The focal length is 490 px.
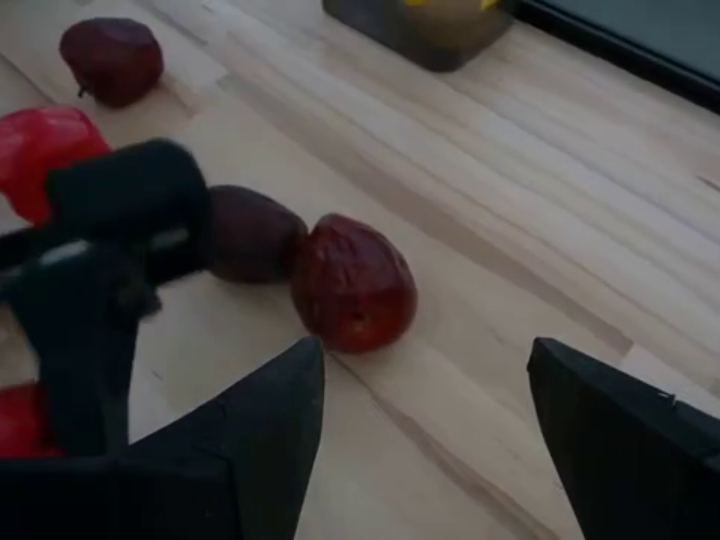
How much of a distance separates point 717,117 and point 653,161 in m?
0.090

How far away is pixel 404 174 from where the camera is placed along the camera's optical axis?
397 millimetres

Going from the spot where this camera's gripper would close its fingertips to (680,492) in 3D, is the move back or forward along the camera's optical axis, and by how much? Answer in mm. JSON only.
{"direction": "back", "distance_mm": 51}

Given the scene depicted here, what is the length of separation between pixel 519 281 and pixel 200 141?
289mm

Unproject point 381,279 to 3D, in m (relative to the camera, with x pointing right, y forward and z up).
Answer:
(0.013, 0.272, -0.005)

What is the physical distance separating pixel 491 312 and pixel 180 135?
302 millimetres

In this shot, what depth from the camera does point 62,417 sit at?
126 mm

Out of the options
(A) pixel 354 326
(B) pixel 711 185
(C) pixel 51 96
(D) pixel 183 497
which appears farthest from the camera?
(C) pixel 51 96

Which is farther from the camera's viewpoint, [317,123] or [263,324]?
[317,123]

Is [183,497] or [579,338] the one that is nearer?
[183,497]

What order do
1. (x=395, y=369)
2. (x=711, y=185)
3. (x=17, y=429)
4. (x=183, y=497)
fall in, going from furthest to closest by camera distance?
(x=711, y=185) → (x=395, y=369) → (x=17, y=429) → (x=183, y=497)

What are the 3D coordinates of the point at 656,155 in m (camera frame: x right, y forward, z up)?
(0.249, 0.396, 0.097)

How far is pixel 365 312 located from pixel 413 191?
148 millimetres

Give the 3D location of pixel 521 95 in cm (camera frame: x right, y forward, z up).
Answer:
(14.8, 43.9, 16.0)

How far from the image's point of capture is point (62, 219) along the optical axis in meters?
0.125

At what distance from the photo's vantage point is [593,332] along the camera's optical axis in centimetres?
31.7

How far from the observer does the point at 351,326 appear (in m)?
0.276

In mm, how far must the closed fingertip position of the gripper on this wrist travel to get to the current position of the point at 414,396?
204

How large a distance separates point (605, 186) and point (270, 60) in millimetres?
328

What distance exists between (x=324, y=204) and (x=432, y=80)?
0.174m

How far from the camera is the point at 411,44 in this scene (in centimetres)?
45.3

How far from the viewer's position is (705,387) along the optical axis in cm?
29.4

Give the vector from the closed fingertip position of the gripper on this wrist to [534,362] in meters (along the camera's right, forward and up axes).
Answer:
(0.021, -0.006, 0.000)

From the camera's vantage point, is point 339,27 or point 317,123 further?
point 339,27

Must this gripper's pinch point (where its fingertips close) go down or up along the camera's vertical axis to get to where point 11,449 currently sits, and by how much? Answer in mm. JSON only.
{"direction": "down", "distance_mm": 25}

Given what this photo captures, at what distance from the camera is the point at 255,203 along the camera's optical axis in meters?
0.319

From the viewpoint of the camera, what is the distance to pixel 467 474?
0.277 m
